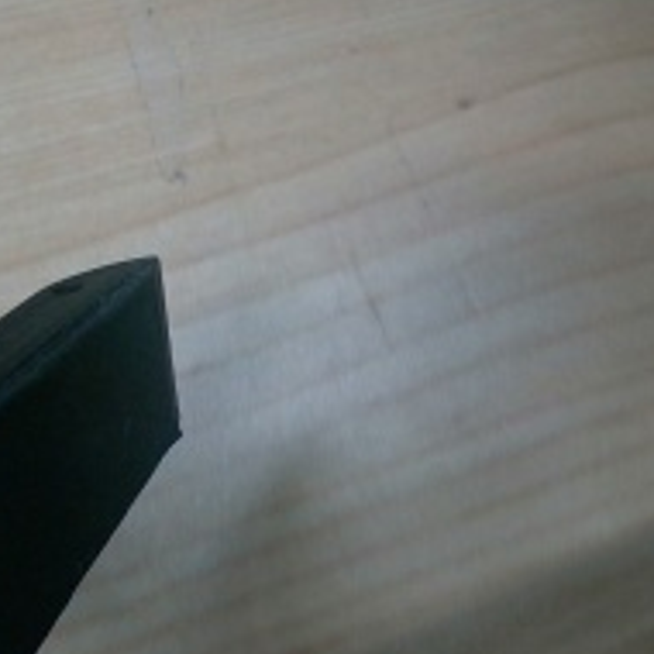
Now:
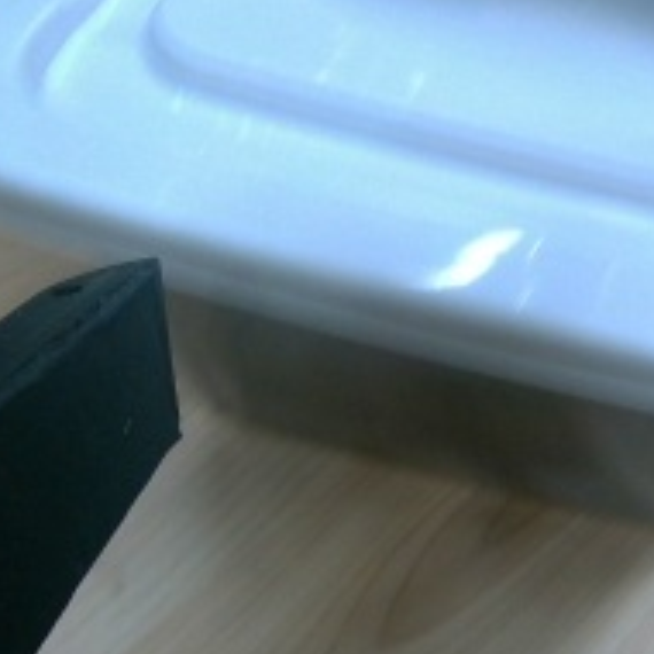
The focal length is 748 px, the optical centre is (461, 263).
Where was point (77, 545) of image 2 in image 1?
on the gripper
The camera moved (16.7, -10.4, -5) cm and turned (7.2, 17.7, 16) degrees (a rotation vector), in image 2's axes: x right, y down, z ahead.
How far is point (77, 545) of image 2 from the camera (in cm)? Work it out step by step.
Same point in image 1: it moves with the camera, so can't triangulate
Depth ~ 7.1 cm
